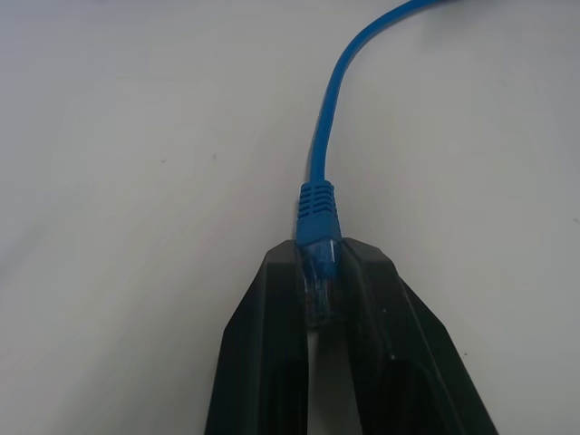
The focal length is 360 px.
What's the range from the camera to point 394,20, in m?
0.163 m
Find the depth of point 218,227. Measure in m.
0.108 m
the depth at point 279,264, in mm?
77 mm
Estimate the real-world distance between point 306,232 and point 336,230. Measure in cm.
0.8 cm
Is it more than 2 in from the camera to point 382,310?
yes
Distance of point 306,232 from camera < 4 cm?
no
